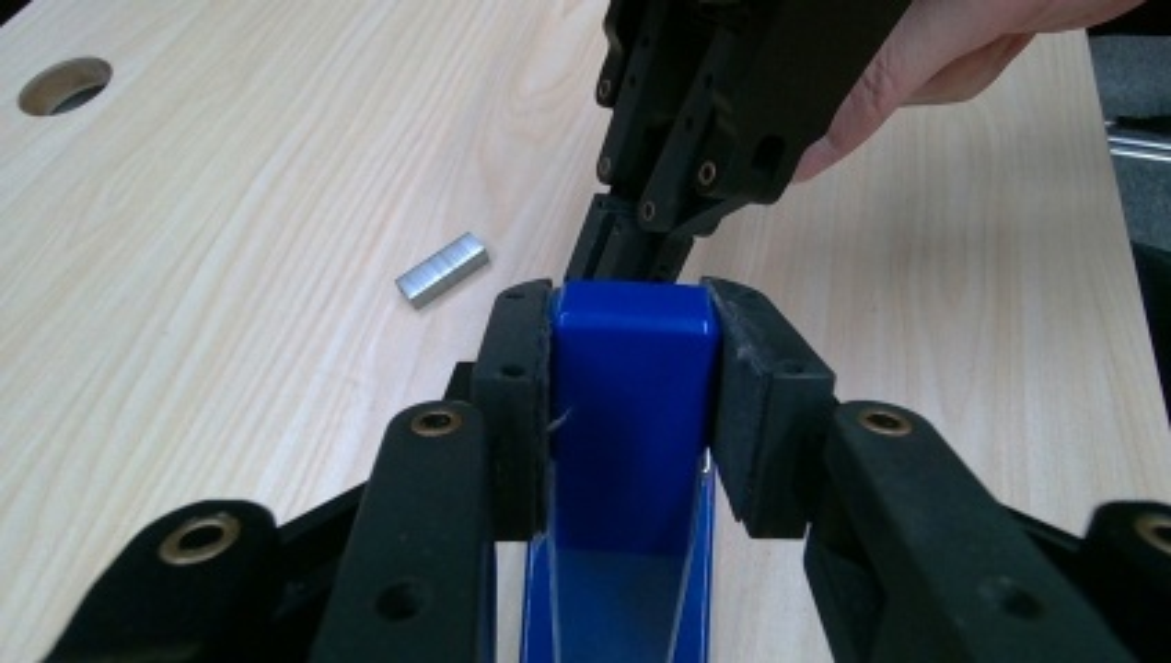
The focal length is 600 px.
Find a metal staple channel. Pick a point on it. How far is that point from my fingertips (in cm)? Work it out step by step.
Where the fingertips would meet: pixel (639, 342), depth ≈ 11.2 cm
Metal staple channel: pixel (432, 277), depth ≈ 23.2 cm
Ahead = object depth − fingertip depth = 23.2 − 11.2 = 12.0 cm
Right of the fingertips ≈ -6.9 cm
Down from the fingertips ≈ -2.3 cm
Total distance = √(ahead² + right² + down²) = √(12.0² + (-6.9)² + (-2.3)²) = 14.0 cm
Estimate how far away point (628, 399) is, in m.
0.083
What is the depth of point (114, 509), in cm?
20.3
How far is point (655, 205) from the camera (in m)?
0.148
